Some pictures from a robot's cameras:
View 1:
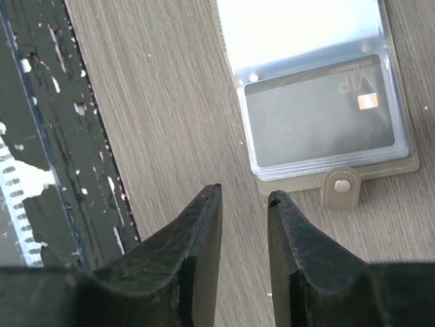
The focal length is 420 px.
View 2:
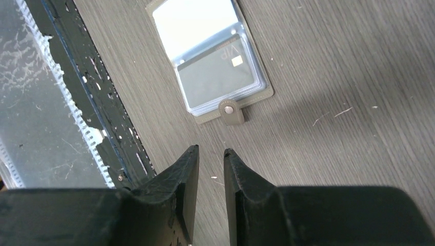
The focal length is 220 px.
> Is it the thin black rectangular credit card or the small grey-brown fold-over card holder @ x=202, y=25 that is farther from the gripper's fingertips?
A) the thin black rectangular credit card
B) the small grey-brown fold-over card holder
B)
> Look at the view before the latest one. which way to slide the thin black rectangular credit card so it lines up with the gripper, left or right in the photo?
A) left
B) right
A)
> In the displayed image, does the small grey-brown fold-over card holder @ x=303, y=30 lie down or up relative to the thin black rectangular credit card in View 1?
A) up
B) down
A)
